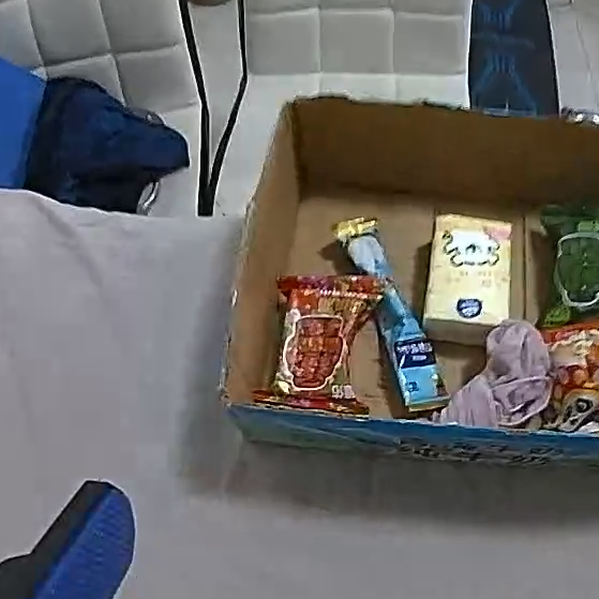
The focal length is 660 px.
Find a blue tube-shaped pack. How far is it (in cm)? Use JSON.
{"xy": [400, 320], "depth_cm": 49.5}
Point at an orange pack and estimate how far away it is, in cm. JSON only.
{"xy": [582, 353], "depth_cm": 46.4}
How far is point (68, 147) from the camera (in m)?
0.903
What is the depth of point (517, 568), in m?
0.436
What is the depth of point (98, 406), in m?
0.479
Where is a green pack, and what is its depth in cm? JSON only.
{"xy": [582, 261], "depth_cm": 50.2}
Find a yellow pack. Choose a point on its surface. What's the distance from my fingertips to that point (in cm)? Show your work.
Where the fingertips would meet: pixel (384, 468), depth ~ 13.1 cm
Yellow pack: pixel (475, 267), depth ~ 49.9 cm
Ahead = object depth - fingertip depth = 49.9 - 13.1 = 36.8 cm
Right of the fingertips ~ 6.8 cm
Down from the fingertips ~ -5.8 cm
Total distance = sqrt(ahead**2 + right**2 + down**2) = sqrt(36.8**2 + 6.8**2 + (-5.8)**2) = 37.9 cm
